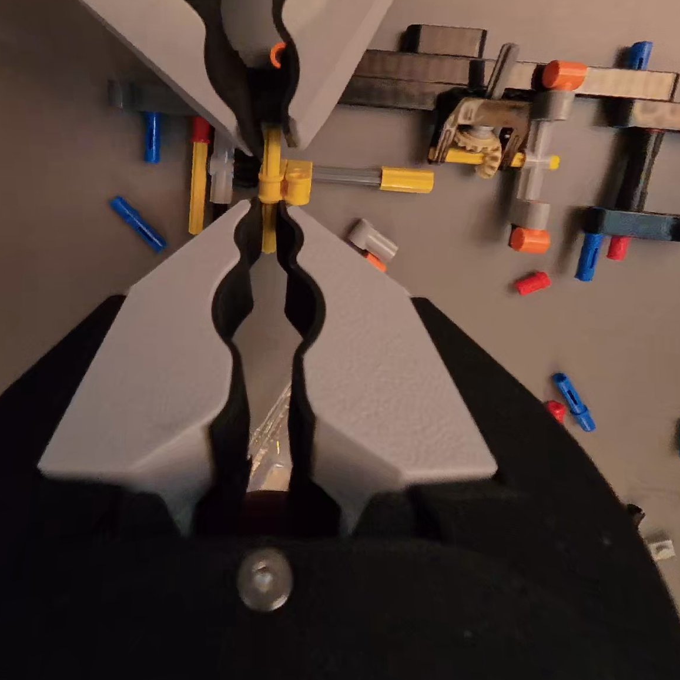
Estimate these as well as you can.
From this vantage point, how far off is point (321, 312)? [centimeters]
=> I'd say 9.2 centimeters.
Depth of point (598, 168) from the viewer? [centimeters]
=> It's roughly 15.9 centimeters from the lens.
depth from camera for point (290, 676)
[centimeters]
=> Around 4.9 centimeters.
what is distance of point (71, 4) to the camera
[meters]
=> I'd estimate 0.122 meters.
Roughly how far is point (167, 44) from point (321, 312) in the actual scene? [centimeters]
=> Best guess: 6.0 centimeters.
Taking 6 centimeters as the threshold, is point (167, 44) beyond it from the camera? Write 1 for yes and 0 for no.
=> 1
